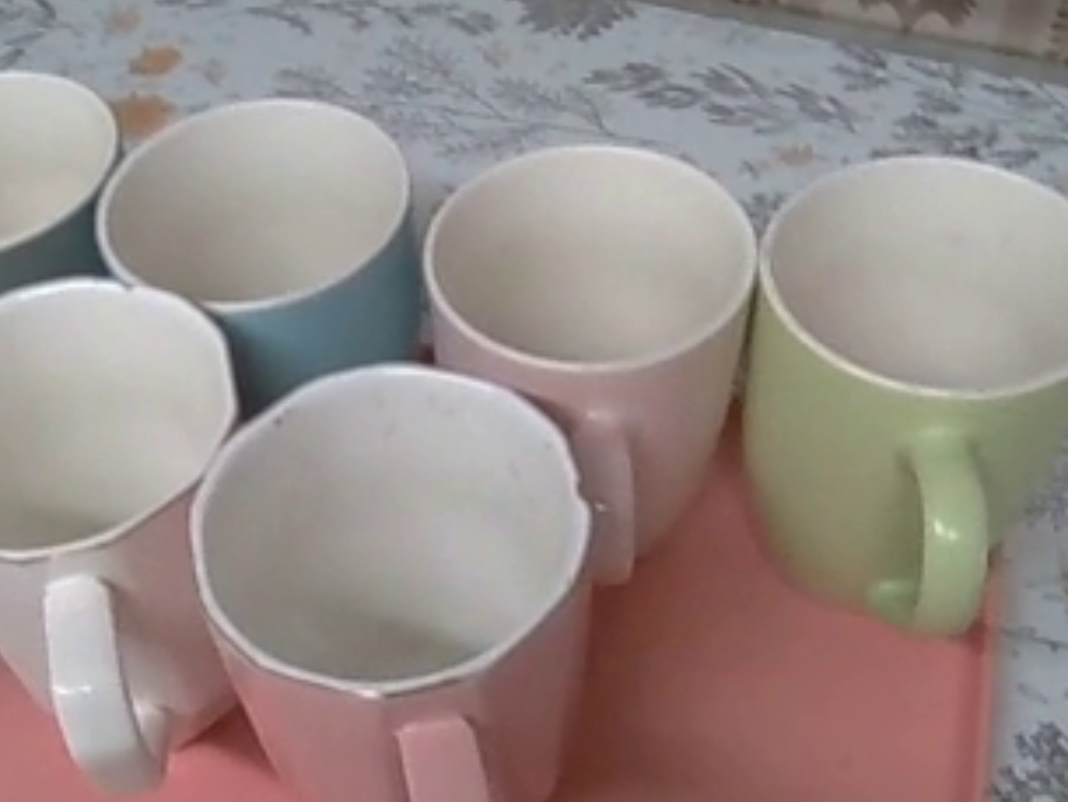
Which image half, left or right, should the arm drop a lid in so it shares a side with the light green mug near 940,306?
Right
After rotating this photo by 180 degrees, is the light green mug near 940,306 to the left or right of the pink mug near 393,530?
Left
Is the right half of the image free of the blue mug near 260,208?
Yes
